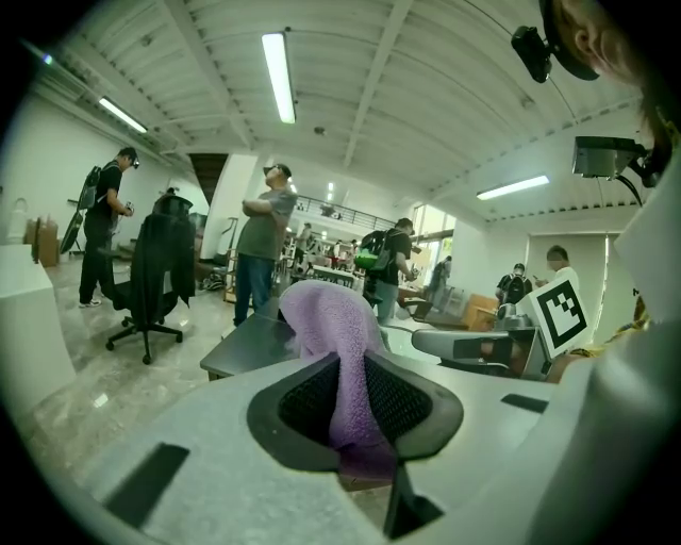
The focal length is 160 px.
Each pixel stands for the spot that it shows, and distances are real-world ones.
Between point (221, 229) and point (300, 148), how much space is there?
7.777ft

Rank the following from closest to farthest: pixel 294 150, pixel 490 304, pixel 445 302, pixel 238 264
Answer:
1. pixel 238 264
2. pixel 294 150
3. pixel 490 304
4. pixel 445 302

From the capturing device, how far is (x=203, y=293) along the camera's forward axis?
2.08 meters

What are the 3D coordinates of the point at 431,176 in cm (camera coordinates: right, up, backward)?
(157.8, 183.0, -255.1)

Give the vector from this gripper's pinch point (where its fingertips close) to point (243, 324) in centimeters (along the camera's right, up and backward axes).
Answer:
(-28.6, -8.2, -26.7)

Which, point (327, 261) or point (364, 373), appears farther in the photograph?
point (327, 261)

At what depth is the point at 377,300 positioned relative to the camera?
2.232 feet

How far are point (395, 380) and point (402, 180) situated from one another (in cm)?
365.2

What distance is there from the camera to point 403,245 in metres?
1.59

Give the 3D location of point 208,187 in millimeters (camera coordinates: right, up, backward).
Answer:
(-3657, 2260, -3159)

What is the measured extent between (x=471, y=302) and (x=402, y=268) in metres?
3.34

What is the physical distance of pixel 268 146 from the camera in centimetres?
242.5

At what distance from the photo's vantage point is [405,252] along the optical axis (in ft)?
5.26

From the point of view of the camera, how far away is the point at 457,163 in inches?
77.14

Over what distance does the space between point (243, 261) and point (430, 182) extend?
3.43 metres

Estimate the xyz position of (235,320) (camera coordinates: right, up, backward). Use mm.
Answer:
(-1113, -474, -1391)

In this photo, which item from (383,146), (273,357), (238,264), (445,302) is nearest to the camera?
(273,357)

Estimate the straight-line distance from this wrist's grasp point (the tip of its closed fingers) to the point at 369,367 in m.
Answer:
0.02

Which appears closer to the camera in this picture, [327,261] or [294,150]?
[294,150]

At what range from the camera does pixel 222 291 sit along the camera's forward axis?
2.44 meters

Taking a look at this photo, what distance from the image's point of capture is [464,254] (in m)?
4.12

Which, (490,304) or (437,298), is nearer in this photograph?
(490,304)

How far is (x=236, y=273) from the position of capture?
128.1 centimetres

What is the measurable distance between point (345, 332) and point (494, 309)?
434.8 centimetres

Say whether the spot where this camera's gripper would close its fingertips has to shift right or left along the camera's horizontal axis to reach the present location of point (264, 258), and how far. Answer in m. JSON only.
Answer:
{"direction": "left", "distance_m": 0.685}

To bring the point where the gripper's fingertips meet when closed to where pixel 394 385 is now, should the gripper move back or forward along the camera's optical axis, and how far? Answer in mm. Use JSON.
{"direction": "back", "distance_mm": 36}
